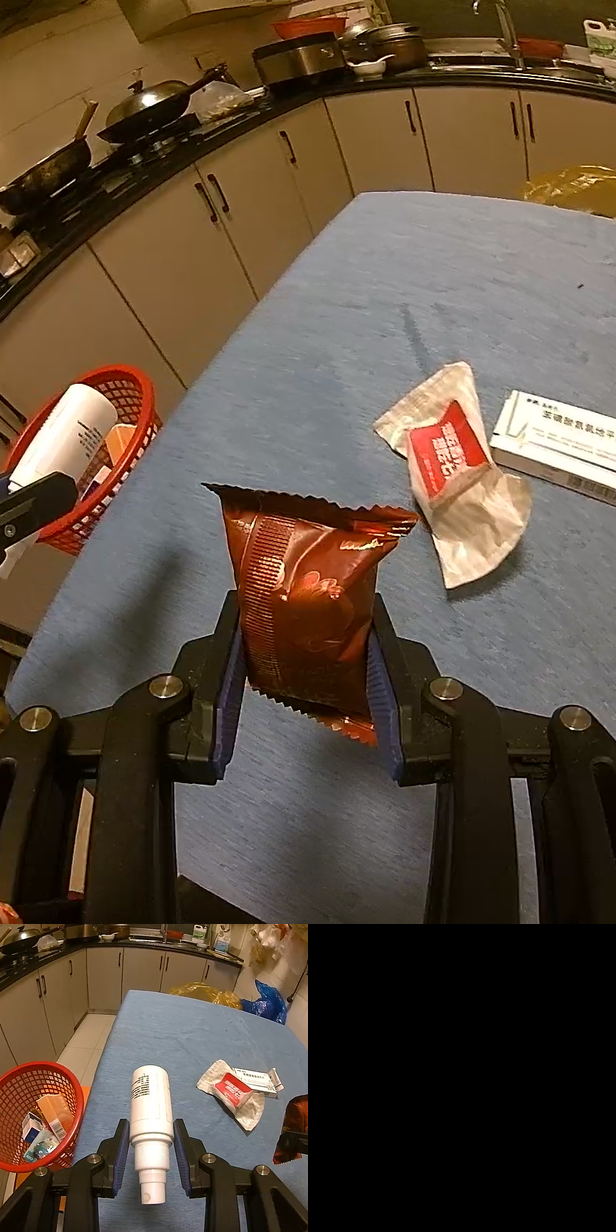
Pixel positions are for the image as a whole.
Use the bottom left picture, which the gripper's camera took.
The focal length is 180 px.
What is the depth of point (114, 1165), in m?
0.077
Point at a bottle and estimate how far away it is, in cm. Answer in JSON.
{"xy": [151, 1105], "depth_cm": 11.5}
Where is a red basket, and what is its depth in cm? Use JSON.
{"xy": [7, 1105], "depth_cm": 26.9}
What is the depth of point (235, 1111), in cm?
26.2
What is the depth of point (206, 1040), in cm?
41.1
